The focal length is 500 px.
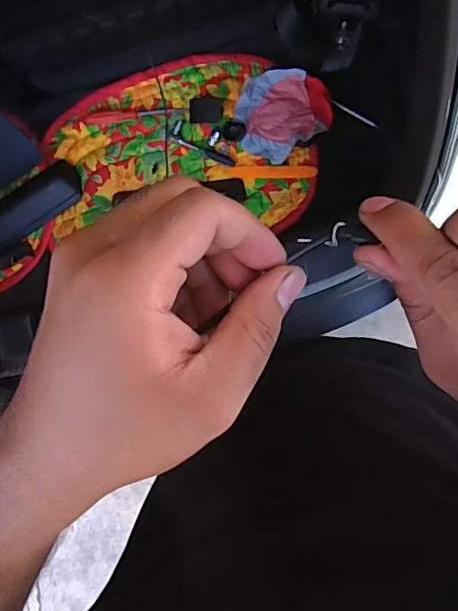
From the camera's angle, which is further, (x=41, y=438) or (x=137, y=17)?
(x=137, y=17)

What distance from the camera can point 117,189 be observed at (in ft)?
2.90

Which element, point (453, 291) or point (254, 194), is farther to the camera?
point (254, 194)

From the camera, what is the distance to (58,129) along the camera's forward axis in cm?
91.3

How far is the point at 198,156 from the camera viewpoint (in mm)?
876

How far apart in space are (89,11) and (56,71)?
0.404 feet

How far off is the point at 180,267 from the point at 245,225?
0.103 feet

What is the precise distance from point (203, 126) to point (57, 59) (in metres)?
0.27

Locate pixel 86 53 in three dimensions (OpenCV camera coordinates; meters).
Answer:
(-0.245, -0.433, 0.836)

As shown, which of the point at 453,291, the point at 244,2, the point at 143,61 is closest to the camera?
the point at 453,291

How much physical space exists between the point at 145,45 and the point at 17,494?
2.827ft

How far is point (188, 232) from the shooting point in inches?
6.46

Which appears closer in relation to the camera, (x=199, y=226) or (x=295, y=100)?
(x=199, y=226)

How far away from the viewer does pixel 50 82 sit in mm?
874

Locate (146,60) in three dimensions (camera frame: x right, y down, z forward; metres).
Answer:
(-0.148, -0.441, 0.878)

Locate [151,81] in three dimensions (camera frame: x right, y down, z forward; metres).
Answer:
(-0.142, -0.410, 0.895)

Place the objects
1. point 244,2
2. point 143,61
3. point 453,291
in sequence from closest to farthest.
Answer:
point 453,291, point 244,2, point 143,61

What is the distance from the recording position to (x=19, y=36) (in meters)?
0.78

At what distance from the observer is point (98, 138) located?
2.973 feet

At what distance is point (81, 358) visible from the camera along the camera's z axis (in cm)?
16.6

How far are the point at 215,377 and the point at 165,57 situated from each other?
857 mm

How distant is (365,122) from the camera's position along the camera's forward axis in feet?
2.74

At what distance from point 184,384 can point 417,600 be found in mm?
175
